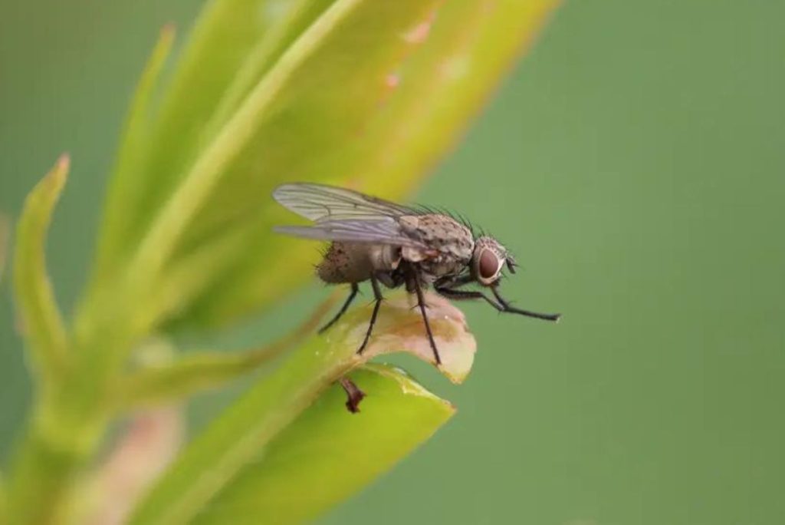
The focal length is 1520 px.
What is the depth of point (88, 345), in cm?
4.7
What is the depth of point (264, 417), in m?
0.045
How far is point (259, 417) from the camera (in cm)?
4.5
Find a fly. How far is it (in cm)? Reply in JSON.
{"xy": [397, 249], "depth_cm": 5.7}
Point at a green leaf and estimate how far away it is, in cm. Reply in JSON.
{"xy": [132, 156], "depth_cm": 4.8}
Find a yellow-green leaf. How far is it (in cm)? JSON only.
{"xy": [37, 276], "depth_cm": 4.7}
